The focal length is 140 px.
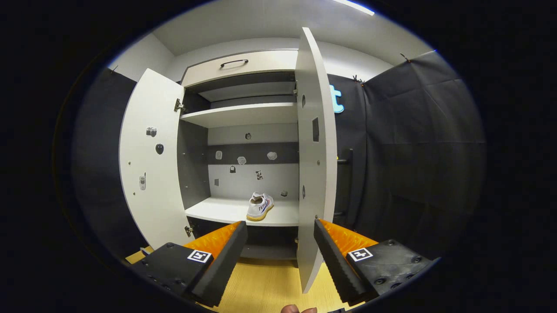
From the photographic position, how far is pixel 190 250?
0.064 m

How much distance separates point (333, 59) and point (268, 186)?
1.431 meters

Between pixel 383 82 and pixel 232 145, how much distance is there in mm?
1188

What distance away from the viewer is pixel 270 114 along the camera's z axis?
547 mm

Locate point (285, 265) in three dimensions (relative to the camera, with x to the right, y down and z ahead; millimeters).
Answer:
(30, 568, 480)

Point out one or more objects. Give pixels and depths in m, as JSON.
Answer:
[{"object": "shelf", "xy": [217, 211], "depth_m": 0.520}, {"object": "dark handle", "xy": [245, 61], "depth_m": 0.396}]

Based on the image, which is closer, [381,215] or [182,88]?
[182,88]

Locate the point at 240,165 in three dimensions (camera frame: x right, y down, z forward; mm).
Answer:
(-206, 34, 731)

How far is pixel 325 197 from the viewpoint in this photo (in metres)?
0.170

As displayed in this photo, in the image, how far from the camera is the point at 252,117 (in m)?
0.569

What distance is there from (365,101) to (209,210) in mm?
1366

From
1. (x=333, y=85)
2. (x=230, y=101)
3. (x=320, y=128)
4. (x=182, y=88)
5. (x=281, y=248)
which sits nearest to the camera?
(x=320, y=128)

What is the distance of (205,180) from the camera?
68.6 centimetres

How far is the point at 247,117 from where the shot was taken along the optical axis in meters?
0.560

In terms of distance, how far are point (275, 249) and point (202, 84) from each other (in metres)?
0.846

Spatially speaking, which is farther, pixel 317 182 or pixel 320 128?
pixel 317 182

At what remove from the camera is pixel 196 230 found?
487 millimetres

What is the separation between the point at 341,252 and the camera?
2.81 inches
